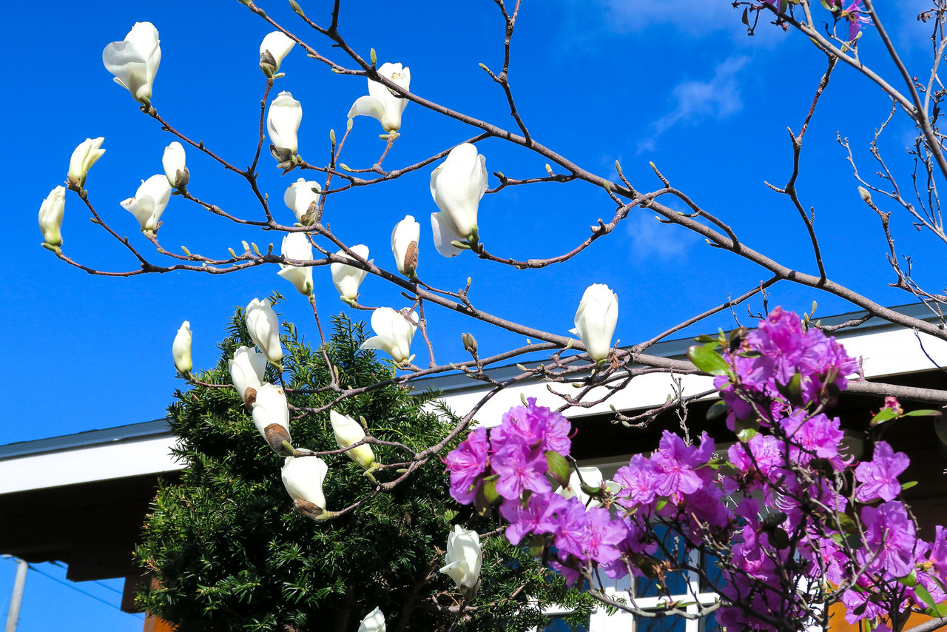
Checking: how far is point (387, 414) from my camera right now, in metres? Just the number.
1.38
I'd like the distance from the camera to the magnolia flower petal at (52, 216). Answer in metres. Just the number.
0.98
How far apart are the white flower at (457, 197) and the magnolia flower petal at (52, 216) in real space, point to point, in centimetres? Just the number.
38
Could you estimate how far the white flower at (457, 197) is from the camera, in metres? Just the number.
0.83
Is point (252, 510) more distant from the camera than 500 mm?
yes
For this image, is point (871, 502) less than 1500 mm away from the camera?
yes
